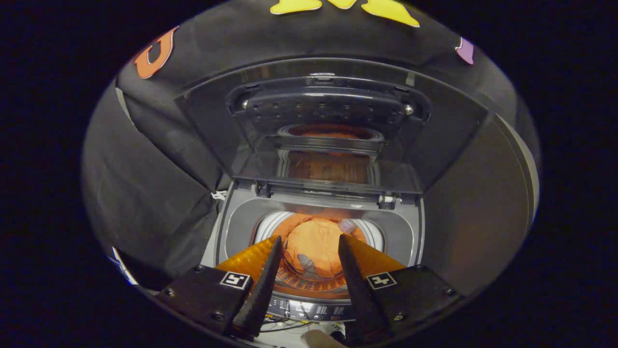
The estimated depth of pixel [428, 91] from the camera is 8 centimetres.
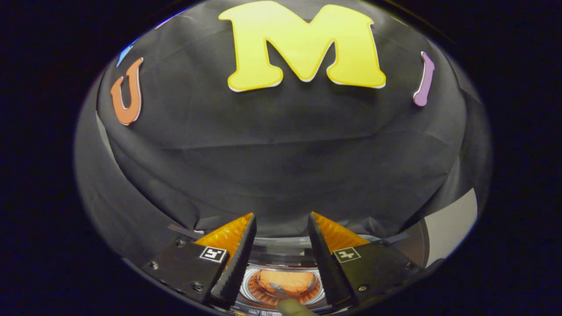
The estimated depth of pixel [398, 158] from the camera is 46 centimetres.
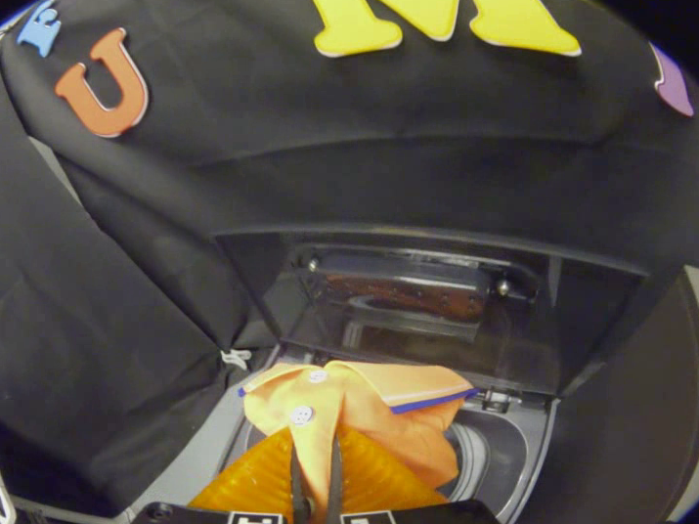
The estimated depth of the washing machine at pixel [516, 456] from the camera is 23 centimetres.
